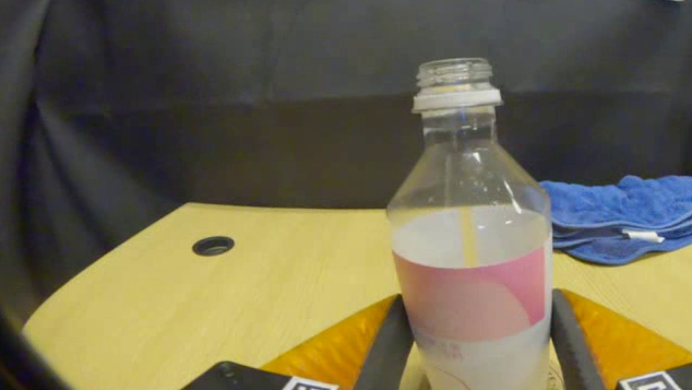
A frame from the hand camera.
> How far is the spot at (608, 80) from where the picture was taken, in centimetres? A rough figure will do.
Close to 38 cm.
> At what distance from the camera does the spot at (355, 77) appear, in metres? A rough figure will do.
Roughly 0.44 m.
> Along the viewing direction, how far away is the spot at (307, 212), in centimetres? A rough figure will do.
53 cm, roughly.
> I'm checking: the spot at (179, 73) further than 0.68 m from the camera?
no
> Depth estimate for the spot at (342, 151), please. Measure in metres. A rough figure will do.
0.48 m, roughly.
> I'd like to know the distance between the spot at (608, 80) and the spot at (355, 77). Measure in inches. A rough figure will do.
Close to 15 in.
